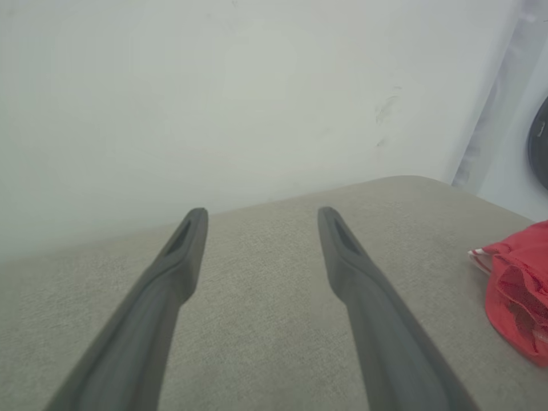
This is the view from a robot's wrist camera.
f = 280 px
What distance is the point at (243, 20) from the camera at?
Answer:
It's 45.0 centimetres away.
Okay, the point at (376, 297) versus the point at (17, 95): which one's closer to the camera?
Answer:
Closer: the point at (376, 297)
From the camera, how far is the point at (246, 154)?
Answer:
56.5 centimetres from the camera.
camera to the point at (113, 43) distance pls
Answer:
I'd say 37.8 centimetres.
Say the depth of the point at (205, 105).
Answer:
About 48.0 centimetres from the camera.
Work out how far the point at (148, 226) is from the camera's viewpoint.
Answer:
I'd estimate 52.5 centimetres.
how far away is the point at (246, 154) from the point at (243, 20)
Answer:
That's roughly 23.4 centimetres.
